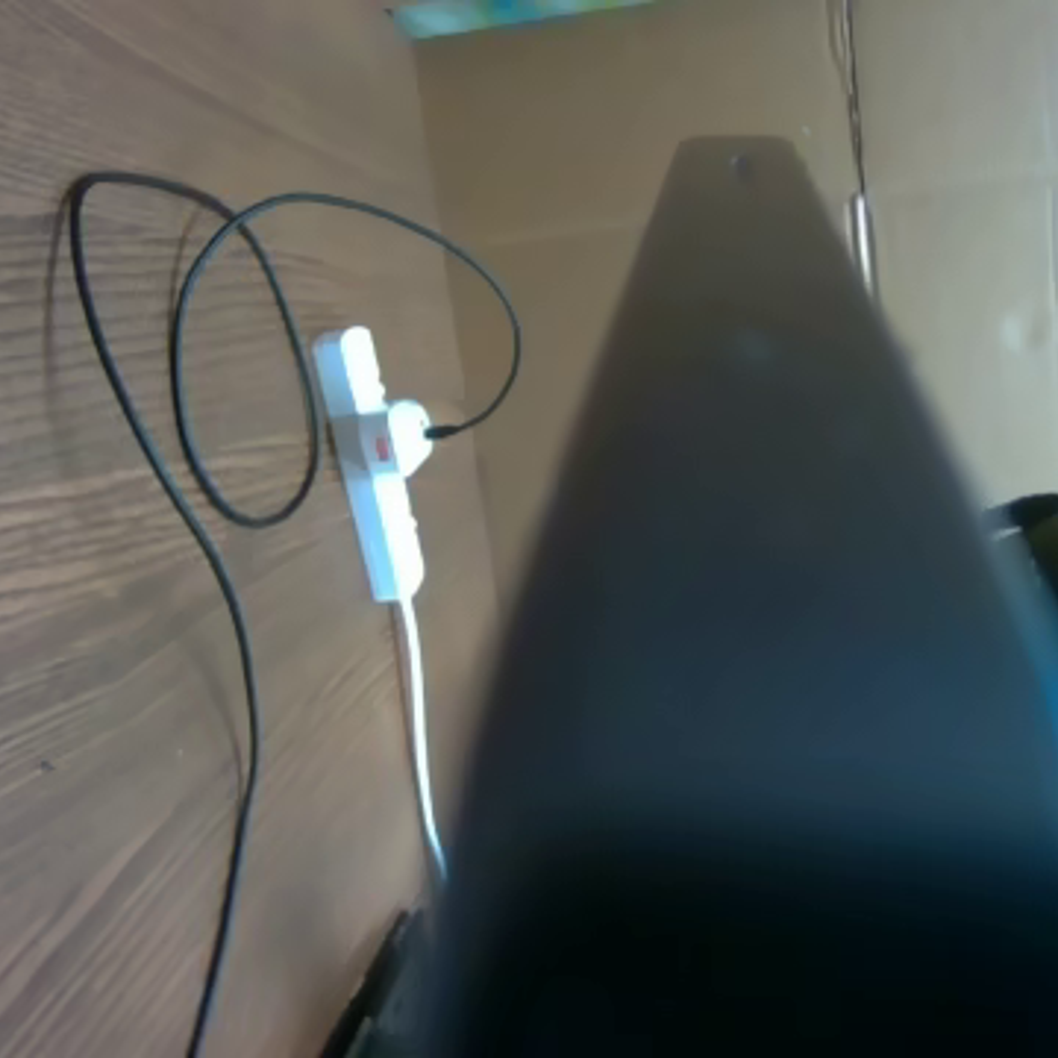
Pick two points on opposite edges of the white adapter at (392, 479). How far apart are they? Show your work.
Real size ≈ 20.6 cm
Opposite edges: (355, 326), (419, 586)
Apparent size = √((419 - 355)² + (586 - 326)²) = 268 px
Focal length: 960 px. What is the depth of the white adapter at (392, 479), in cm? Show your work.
Depth = focal length · real size / apparent size = 960 · 20.6 / 268 = 73.8 cm
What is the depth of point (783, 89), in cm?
96.9
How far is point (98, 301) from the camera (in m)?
0.444
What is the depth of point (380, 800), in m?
0.704
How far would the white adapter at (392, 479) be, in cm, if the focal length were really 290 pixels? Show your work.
Depth = focal length · real size / apparent size = 290 · 20.6 / 268 = 22.3 cm
